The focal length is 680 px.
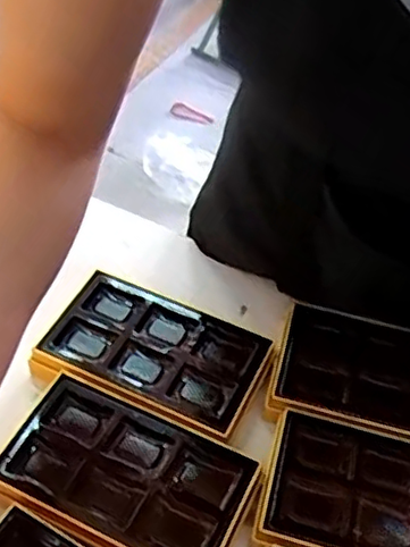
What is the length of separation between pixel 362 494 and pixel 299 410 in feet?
0.245

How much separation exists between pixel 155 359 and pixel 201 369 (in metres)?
0.037

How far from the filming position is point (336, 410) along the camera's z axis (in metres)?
0.508

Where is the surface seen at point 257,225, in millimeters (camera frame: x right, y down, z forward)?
(42, -38, 570)

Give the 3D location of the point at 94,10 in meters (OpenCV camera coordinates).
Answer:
(-0.059, -0.137, 0.375)

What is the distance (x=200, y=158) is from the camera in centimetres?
209.1

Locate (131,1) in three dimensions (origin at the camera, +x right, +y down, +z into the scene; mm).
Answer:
(-40, -143, 381)

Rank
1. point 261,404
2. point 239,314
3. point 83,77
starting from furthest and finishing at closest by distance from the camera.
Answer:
1. point 239,314
2. point 261,404
3. point 83,77

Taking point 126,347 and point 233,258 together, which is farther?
point 233,258

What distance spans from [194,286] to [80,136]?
0.274m

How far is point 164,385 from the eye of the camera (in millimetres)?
508

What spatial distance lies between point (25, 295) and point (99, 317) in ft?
0.611

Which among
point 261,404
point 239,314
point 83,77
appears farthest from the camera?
point 239,314

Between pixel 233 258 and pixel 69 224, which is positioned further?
pixel 233 258

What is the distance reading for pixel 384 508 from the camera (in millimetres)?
454

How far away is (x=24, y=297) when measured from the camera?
36.2cm

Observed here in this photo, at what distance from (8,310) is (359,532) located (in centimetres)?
26.7

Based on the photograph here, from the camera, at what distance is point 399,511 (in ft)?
1.492

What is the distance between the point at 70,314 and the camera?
539 mm

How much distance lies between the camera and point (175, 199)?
2.004 meters

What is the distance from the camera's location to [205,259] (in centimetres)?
65.9

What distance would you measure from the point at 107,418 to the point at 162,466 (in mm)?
54
